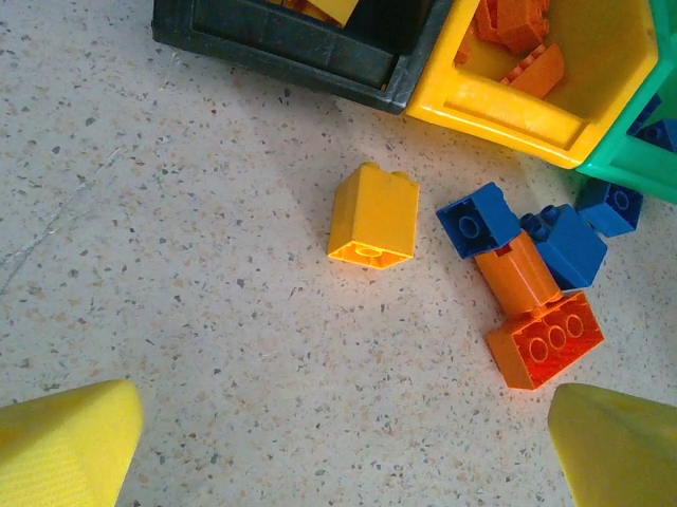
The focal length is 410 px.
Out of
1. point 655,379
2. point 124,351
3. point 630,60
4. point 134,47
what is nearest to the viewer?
point 124,351

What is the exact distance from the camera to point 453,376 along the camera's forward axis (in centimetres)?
22.0

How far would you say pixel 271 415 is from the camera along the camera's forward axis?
0.595 ft

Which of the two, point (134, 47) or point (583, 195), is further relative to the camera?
point (583, 195)

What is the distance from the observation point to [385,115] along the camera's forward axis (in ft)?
0.788

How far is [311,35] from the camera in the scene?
183 mm

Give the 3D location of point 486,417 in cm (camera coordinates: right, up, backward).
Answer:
(8.0, -8.9, -22.2)

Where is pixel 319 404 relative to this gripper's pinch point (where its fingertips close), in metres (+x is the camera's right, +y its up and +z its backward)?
(-0.010, -0.036, -0.097)

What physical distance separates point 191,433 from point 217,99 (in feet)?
0.508

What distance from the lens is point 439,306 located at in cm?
22.6

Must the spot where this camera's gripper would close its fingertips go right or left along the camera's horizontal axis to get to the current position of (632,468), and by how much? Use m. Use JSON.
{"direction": "right", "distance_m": 0.049}

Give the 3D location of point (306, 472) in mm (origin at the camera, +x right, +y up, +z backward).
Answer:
(-14, -98, -182)

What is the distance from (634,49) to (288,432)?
26.4 centimetres

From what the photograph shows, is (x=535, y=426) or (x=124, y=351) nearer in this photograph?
(x=124, y=351)

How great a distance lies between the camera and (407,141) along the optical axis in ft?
0.794

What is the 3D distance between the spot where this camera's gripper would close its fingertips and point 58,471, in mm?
54

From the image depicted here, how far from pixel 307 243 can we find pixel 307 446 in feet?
0.309

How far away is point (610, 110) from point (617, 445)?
8.51 inches

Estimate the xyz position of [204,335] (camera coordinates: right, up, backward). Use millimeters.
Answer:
(-58, -36, -178)

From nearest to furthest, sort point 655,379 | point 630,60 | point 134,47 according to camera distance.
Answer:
point 134,47 < point 630,60 < point 655,379

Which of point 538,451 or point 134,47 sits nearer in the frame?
point 134,47

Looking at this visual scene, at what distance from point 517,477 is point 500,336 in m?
0.078

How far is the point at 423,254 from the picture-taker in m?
0.229

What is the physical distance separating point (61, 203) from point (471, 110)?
197 mm

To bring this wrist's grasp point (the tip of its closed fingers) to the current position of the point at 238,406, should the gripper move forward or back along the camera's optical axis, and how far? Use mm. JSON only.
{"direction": "forward", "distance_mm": 84}

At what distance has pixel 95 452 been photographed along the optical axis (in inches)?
3.06

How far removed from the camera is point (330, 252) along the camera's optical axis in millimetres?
203
